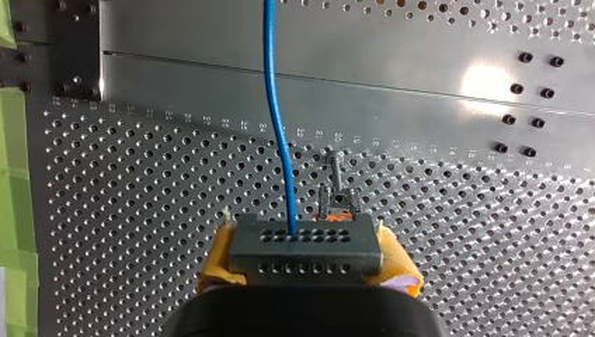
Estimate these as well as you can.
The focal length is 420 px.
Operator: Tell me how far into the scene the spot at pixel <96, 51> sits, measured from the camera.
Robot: around 424 mm
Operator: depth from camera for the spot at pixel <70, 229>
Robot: around 490 mm
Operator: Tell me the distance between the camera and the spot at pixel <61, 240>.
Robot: around 497 mm
